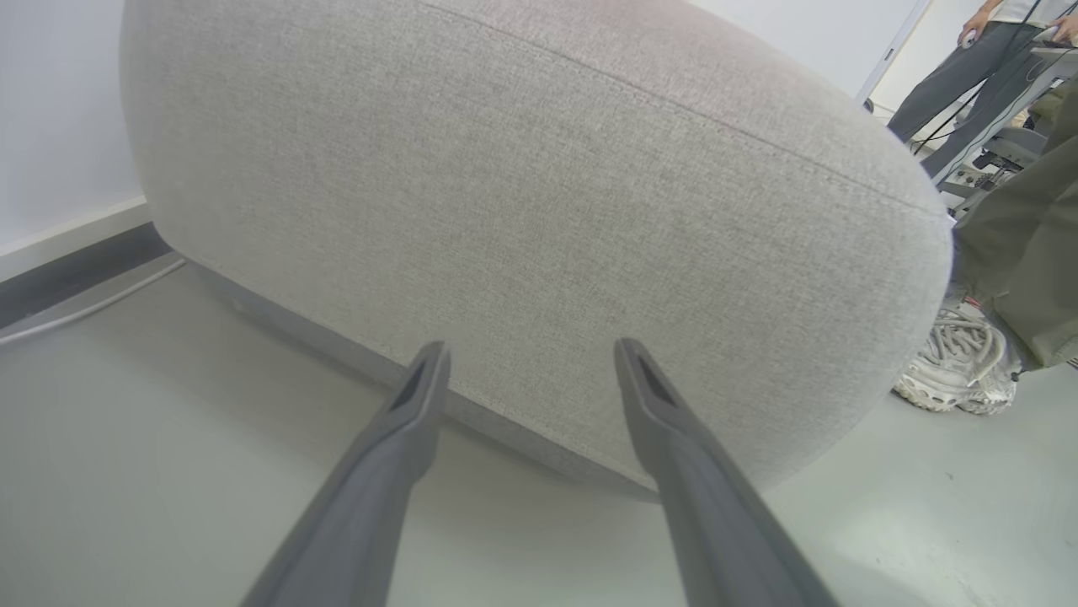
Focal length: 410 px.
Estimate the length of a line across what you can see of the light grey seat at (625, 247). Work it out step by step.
Real size: about 46.8 cm
Edges: (174, 247), (950, 247)
Size in pixels = 950 - 174 = 776 px
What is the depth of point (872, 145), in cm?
18.9
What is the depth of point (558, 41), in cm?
18.7
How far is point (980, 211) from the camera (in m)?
0.74
